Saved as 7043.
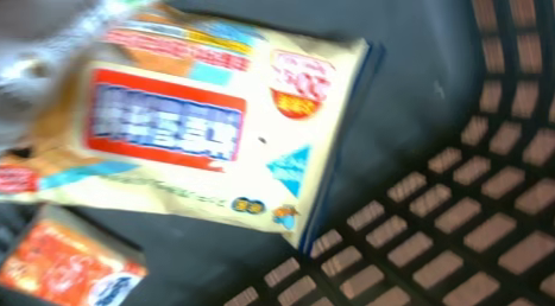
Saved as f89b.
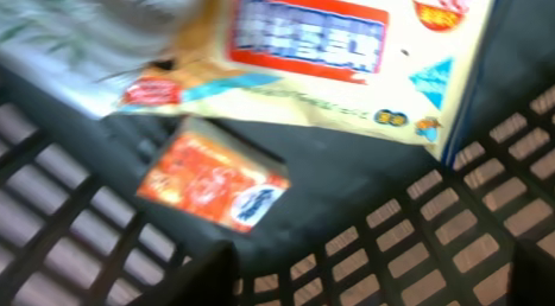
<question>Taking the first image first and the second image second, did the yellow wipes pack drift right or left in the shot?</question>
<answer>Right</answer>
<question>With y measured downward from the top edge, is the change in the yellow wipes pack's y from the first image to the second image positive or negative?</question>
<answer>Negative</answer>
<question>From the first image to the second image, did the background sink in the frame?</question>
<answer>No</answer>
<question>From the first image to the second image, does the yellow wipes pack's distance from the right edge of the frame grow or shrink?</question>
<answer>Shrink</answer>
